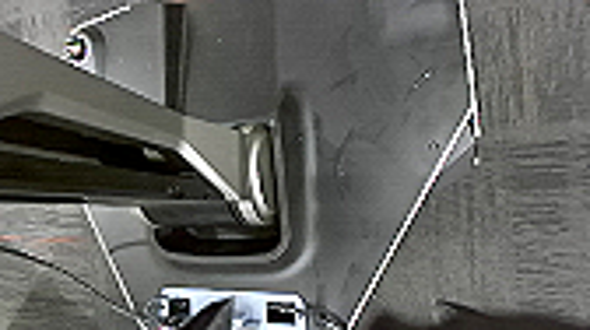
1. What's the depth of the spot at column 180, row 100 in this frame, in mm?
512 mm.
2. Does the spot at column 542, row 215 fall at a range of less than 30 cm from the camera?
Nope.
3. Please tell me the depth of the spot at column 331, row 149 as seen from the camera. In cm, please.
40.5 cm.
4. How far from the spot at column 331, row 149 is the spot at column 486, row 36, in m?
0.434 m.
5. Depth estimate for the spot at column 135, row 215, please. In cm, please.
50.0 cm.
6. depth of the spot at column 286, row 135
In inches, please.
16.7 in.
